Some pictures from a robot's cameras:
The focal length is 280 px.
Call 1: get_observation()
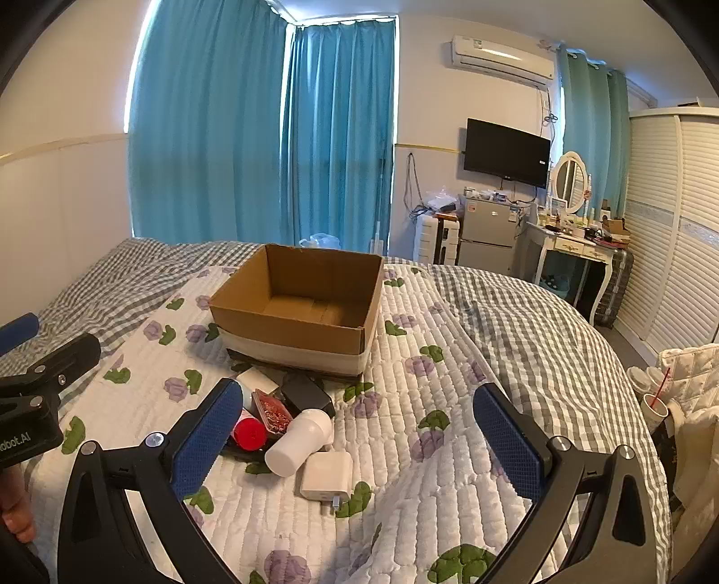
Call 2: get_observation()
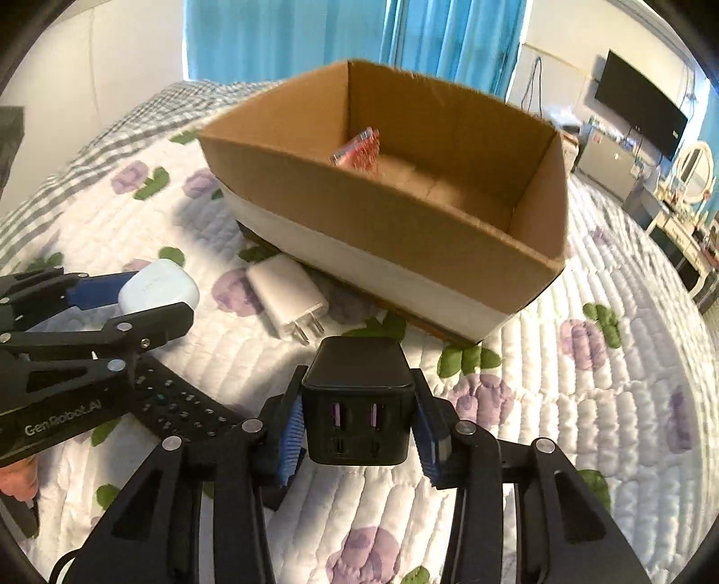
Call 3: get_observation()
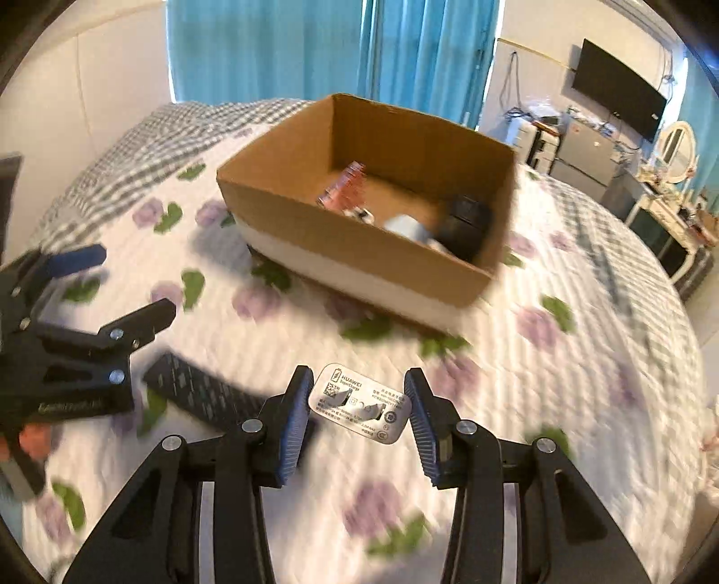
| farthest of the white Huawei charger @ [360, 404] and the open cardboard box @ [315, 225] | the open cardboard box |
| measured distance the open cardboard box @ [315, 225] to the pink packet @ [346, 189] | 8.5 cm |
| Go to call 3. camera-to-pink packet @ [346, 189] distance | 24.3 cm |
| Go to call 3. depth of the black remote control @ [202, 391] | 18.6 cm |
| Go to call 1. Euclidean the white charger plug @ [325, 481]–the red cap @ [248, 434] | 9.6 cm |
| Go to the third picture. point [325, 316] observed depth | 24.3 cm |
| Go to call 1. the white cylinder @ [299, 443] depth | 24.3 cm |
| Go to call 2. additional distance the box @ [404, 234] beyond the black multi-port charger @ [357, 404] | 2.4 cm |
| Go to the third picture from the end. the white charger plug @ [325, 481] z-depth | 23.6 cm |
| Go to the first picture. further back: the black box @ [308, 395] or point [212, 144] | point [212, 144] |
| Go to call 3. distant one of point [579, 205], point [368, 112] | point [579, 205] |
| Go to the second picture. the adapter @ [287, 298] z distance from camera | 17.3 cm |
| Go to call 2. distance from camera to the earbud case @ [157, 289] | 12.6 cm |
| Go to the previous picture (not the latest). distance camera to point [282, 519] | 10.6 cm |
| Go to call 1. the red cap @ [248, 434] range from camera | 25.8 cm |
